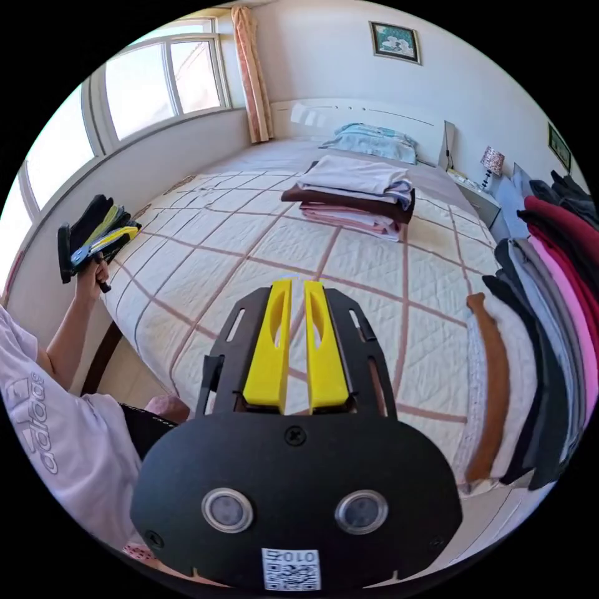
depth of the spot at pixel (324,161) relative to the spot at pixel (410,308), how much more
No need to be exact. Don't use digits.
Twelve centimetres.

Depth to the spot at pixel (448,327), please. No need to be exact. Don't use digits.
Twenty-seven centimetres.

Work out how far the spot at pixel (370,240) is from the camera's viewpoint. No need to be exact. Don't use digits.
Forty-one centimetres.

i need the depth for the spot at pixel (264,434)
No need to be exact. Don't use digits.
Four centimetres.

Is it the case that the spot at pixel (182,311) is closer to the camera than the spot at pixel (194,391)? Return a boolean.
False

